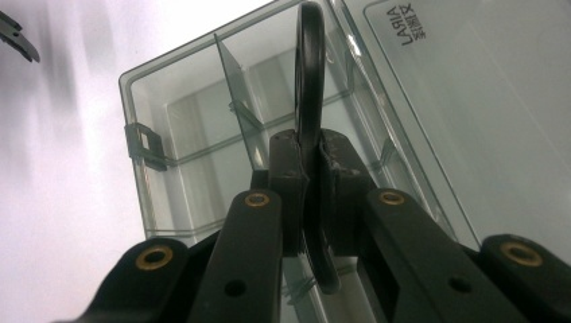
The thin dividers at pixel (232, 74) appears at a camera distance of 17.3 cm.
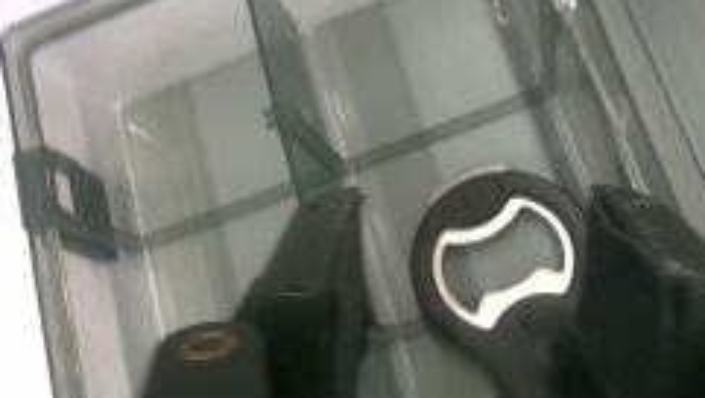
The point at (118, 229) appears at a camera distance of 19.7 cm.
